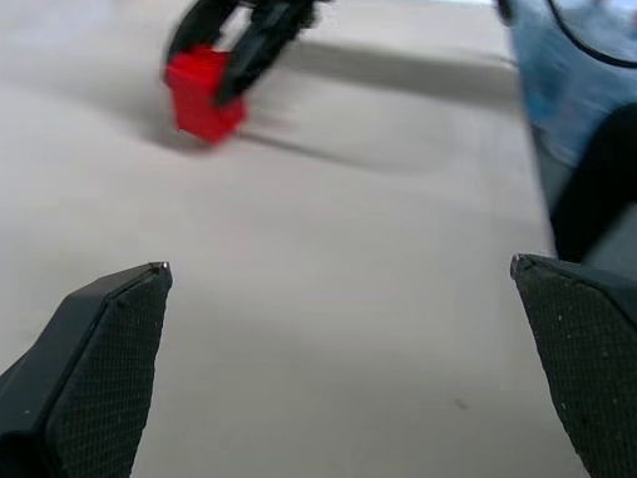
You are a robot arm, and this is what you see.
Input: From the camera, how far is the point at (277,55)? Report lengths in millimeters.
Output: roughly 281 mm
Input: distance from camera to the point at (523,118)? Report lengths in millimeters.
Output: roughly 346 mm
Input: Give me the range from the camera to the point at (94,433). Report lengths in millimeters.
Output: roughly 64 mm
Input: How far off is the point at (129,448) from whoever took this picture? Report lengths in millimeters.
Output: roughly 76 mm
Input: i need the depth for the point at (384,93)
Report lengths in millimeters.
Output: roughly 358 mm
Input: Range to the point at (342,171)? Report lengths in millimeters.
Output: roughly 283 mm
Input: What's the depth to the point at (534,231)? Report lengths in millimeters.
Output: roughly 254 mm
